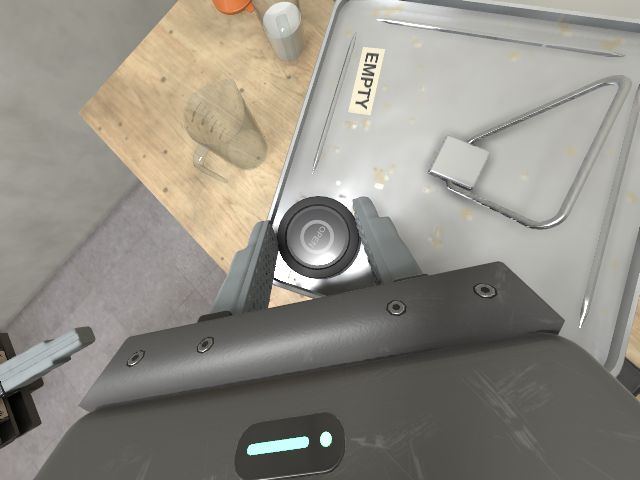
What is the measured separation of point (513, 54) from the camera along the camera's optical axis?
16.0cm

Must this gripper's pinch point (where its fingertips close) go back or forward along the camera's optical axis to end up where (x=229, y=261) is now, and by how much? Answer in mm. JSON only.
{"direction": "forward", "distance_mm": 405}

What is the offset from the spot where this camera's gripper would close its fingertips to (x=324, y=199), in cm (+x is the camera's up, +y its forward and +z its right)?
(1.5, 0.1, 0.7)

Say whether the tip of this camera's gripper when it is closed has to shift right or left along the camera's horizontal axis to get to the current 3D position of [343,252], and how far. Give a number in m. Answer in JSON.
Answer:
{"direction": "right", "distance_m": 0.018}

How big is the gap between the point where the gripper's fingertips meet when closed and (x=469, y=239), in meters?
0.101

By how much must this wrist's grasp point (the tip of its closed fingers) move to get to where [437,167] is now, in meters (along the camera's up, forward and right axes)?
(0.036, 0.003, 0.080)

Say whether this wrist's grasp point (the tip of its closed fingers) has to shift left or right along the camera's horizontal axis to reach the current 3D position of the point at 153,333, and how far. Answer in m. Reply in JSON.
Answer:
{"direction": "left", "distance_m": 0.046}

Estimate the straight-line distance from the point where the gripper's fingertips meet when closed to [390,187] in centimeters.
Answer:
5.9

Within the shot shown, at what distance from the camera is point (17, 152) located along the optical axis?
3.539 ft

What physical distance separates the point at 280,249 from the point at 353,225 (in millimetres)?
49

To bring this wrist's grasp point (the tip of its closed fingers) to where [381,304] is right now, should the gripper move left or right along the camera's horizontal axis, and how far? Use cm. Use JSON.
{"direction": "right", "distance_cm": 1.9}

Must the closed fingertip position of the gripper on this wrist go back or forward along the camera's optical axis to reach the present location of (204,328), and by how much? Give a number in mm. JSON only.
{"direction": "back", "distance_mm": 84}

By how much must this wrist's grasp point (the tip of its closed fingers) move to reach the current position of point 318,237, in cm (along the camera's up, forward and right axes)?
(-0.9, 0.0, 0.3)

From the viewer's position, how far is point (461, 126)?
16.1 centimetres

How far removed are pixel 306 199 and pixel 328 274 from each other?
0.164 ft

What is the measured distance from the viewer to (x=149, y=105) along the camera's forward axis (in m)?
0.621

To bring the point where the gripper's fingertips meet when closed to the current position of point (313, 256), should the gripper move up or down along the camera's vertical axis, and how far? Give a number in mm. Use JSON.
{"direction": "down", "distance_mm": 21}

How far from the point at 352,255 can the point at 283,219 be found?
50 mm

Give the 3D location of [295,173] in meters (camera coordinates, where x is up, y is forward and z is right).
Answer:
(0.048, 0.173, -0.018)

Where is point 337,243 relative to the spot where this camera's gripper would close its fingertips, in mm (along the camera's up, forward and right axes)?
(-13, -2, 15)
